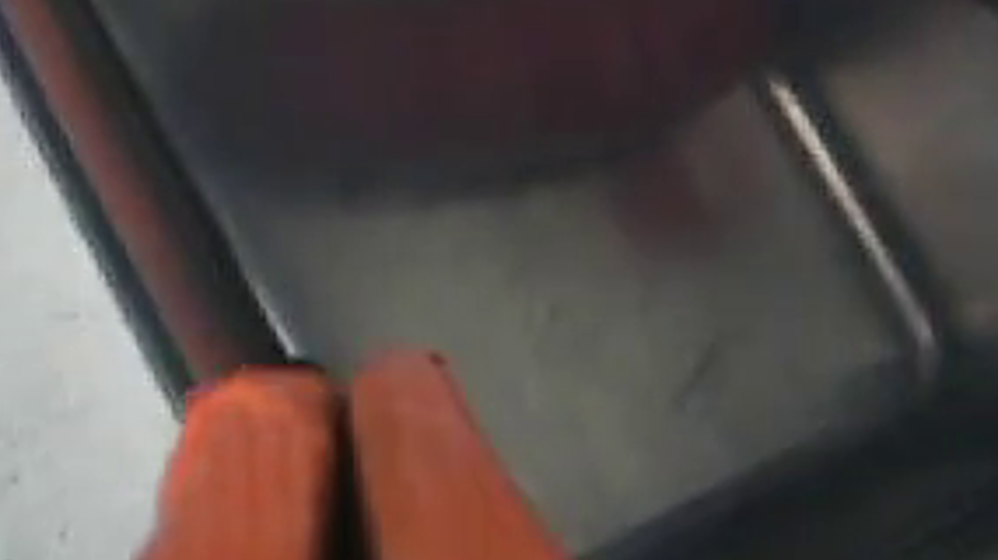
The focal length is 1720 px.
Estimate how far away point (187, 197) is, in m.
0.195
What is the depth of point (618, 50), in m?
0.256
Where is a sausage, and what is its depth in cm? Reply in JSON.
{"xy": [463, 64], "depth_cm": 25.0}
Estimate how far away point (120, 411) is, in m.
0.245
